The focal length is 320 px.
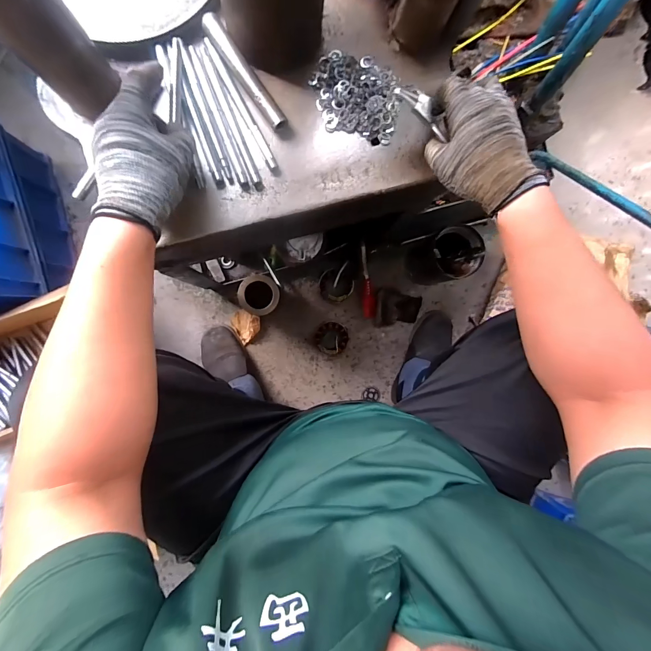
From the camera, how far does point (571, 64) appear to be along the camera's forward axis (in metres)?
0.409

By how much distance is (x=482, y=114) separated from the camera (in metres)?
0.330

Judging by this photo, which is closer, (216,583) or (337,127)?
(216,583)

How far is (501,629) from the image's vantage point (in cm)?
19.9

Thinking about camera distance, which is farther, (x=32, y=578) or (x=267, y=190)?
(x=267, y=190)

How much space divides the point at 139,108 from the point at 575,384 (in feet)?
1.659

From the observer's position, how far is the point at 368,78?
0.391 metres

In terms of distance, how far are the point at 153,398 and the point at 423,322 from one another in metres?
0.693

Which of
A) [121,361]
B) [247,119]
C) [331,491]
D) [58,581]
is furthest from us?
[247,119]

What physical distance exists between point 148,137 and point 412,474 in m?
0.417

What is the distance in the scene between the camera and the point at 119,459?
294 millimetres

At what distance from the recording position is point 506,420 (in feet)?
1.452

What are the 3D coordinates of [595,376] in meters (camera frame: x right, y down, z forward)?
(0.267, 0.050, 0.320)

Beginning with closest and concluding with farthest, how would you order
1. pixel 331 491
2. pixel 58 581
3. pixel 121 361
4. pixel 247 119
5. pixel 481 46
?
pixel 58 581, pixel 121 361, pixel 331 491, pixel 247 119, pixel 481 46

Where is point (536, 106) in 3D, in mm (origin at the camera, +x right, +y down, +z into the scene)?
(307, -320, 472)

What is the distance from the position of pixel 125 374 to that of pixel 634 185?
133.4cm

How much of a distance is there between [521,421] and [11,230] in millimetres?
909

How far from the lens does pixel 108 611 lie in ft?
0.704

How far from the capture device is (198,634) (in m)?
0.200

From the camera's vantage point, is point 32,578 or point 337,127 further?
point 337,127

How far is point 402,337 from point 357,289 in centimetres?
17.9

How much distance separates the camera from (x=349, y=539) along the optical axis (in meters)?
0.280

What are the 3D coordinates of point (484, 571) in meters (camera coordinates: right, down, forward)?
(0.114, 0.176, 0.232)
